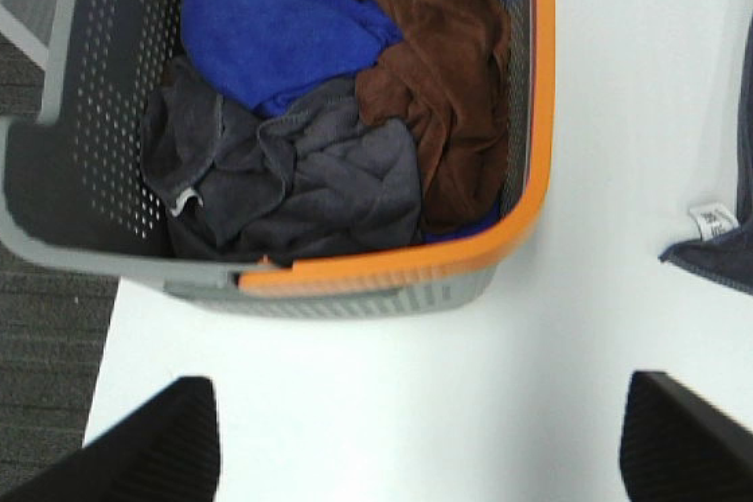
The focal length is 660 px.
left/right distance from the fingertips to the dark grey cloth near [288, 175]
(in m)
Left by 0.081 metres.
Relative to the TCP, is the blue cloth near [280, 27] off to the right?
No.
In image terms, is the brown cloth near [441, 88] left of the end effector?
No.
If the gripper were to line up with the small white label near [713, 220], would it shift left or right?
Right.
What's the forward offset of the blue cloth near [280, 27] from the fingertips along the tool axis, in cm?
39.9 centimetres.
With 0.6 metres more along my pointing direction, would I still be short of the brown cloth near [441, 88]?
No.
